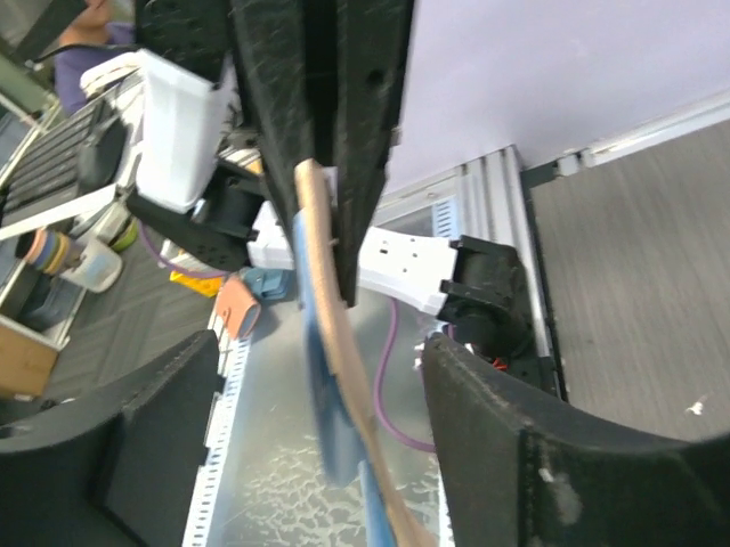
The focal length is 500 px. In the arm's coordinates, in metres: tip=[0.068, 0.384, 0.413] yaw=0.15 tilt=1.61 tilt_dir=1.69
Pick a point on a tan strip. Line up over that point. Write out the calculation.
Tan strip: at (345, 361)
Where the gripper would land: below the image
Offset right in the image ≈ 0.010 m
Offset up in the image ≈ -0.012 m (measured in the arm's xy plane; from this camera angle, the point appears above the landing spot)
Image right, in the arm's axes = (cos(yaw), sin(yaw)) = (cos(0.15), sin(0.15)) = (0.989, 0.149)
Image up, in the arm's axes = (-sin(yaw), cos(yaw)) = (-0.149, 0.989)
Move = offset right × image right + offset up × image up = 0.010 × (0.989, 0.149) + (-0.012) × (-0.149, 0.989) = (0.012, -0.010) m
New position = tip + move = (0.068, 0.384) + (0.012, -0.010) = (0.080, 0.374) m
Length of the move = √(0.012² + (-0.010)²) = 0.016 m
Lined up to begin with (within 0.02 m)? 0.016 < 0.02, so yes
